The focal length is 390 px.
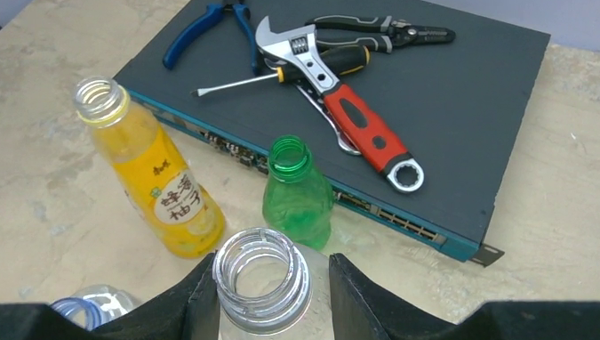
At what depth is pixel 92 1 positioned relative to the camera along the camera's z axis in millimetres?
612

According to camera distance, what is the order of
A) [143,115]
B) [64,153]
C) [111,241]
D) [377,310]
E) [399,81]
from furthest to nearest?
[64,153] → [399,81] → [111,241] → [143,115] → [377,310]

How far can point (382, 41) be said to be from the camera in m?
0.449

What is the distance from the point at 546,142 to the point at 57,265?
0.543 meters

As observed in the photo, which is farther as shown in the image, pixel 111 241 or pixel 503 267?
pixel 111 241

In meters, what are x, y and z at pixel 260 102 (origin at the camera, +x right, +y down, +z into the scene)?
(-0.045, -0.075, 0.428)

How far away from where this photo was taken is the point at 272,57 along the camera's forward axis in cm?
43.6

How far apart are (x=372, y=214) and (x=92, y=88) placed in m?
0.275

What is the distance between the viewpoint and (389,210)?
0.359 m

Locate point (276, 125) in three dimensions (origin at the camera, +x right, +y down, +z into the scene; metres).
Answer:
(-0.025, -0.048, 0.412)

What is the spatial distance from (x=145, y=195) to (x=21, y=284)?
9.09 inches

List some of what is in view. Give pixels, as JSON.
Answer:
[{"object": "big clear bottle", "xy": [262, 309]}]

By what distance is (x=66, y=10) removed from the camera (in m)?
0.603

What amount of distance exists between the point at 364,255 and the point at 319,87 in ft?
0.577

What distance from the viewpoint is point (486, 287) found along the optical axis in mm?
360

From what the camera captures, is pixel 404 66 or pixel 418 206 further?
pixel 404 66

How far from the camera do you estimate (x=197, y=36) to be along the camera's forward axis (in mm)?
486

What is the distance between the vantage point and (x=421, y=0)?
0.496 m
